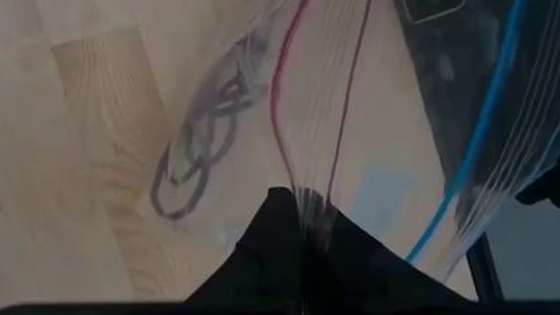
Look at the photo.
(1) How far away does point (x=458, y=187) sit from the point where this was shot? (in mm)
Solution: 303mm
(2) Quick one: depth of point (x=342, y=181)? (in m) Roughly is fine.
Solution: 0.27m
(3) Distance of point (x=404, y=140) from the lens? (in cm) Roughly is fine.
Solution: 29cm
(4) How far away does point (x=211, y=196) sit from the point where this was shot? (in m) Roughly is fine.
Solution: 0.24m
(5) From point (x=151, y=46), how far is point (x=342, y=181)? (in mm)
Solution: 134mm
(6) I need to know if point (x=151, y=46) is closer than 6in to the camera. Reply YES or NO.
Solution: NO
